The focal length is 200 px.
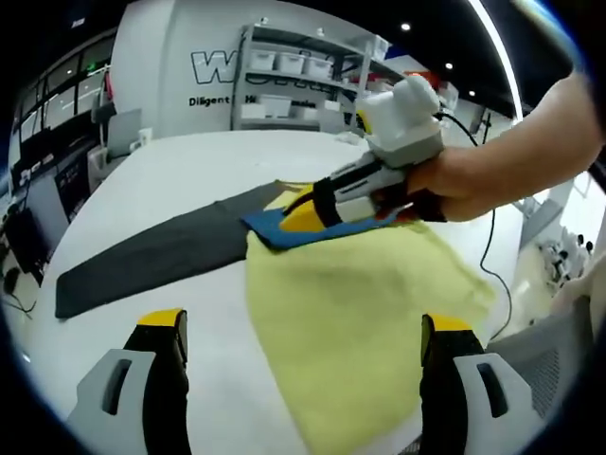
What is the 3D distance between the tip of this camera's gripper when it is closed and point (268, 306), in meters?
0.076

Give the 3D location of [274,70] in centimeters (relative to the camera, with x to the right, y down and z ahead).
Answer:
(-33.8, -161.3, 159.5)

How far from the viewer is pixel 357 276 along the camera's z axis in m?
0.236

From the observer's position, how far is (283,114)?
2174 mm

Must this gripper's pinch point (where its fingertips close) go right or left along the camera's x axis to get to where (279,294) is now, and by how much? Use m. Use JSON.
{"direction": "left", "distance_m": 0.025}

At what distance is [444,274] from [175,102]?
2.831 metres

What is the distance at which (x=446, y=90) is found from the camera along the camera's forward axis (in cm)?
305.7

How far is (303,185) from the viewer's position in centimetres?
42.5

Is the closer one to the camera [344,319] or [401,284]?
[344,319]

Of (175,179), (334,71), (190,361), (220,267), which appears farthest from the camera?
(334,71)

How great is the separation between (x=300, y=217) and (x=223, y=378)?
0.549 ft

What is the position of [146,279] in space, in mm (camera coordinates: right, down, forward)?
(-187, 61, 173)

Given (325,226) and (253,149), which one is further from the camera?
(253,149)

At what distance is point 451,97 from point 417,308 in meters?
5.529

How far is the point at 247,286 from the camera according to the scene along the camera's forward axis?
19.9cm

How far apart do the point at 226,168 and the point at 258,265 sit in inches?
13.25

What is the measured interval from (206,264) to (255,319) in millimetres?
91

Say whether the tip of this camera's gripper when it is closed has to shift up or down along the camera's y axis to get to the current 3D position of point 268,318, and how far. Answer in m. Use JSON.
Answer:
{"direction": "down", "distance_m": 0.036}

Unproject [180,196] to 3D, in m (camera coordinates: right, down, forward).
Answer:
(-0.241, -0.058, 0.326)

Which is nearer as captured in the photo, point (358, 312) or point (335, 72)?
point (358, 312)

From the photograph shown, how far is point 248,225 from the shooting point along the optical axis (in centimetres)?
28.3

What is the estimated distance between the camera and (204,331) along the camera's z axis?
0.488ft

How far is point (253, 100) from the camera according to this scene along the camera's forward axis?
2.215 metres

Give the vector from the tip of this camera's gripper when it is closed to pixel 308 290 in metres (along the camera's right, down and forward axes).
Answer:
(0.004, 0.018, 0.085)

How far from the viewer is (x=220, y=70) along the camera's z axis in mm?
1761

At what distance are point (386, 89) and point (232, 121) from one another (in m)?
2.290

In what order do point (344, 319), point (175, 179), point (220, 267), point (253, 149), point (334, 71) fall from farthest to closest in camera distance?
1. point (334, 71)
2. point (253, 149)
3. point (175, 179)
4. point (220, 267)
5. point (344, 319)
